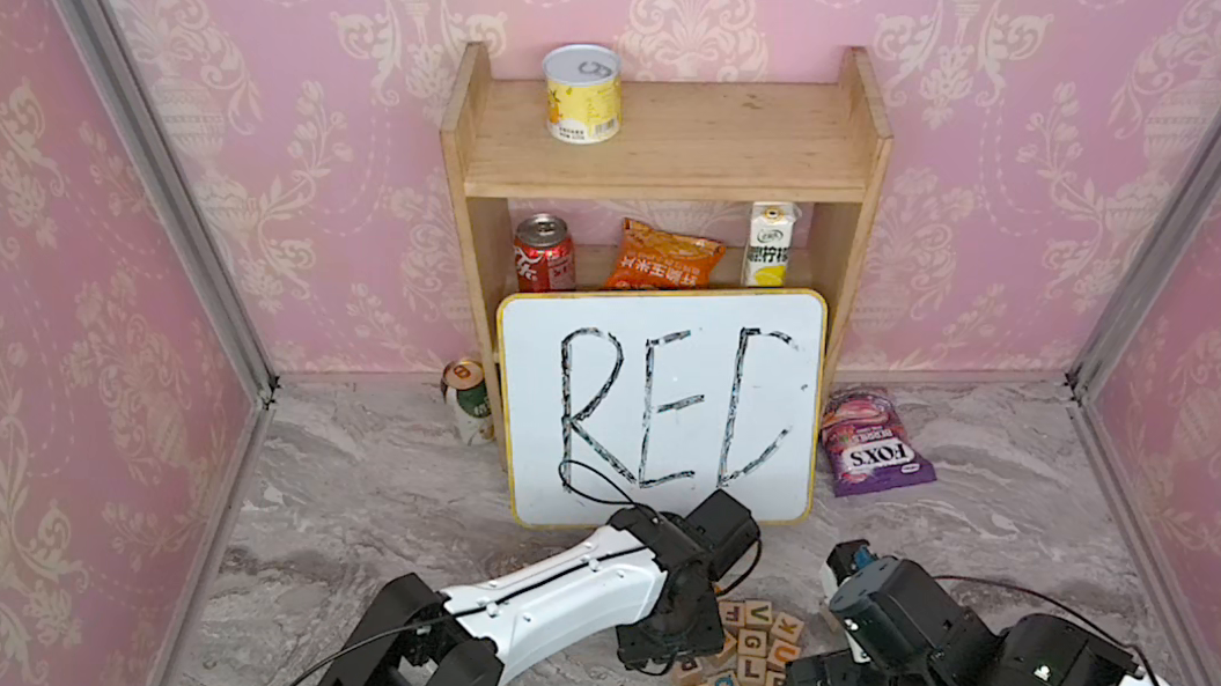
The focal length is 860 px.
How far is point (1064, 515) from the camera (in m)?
1.087
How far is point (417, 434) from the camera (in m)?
1.170
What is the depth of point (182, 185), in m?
1.005
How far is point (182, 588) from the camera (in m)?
1.074
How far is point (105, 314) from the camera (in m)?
0.914
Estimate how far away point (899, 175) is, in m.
1.018
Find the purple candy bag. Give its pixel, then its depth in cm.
(869, 447), 110.8 cm
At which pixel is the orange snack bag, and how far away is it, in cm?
(646, 257), 99.5 cm
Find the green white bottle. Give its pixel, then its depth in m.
(465, 385), 1.074 m
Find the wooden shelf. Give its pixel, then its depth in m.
(825, 146), 0.842 m
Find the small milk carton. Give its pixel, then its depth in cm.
(772, 227), 89.6 cm
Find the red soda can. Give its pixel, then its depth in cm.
(543, 244), 91.3 cm
